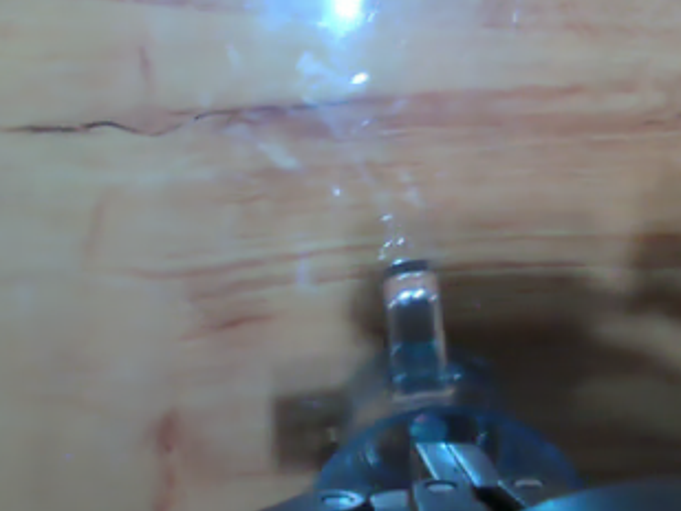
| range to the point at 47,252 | 44 cm |
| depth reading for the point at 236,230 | 44 cm |
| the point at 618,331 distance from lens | 44 cm |
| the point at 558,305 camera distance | 44 cm |
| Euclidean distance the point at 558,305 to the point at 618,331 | 3 cm |
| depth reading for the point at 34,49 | 43 cm |
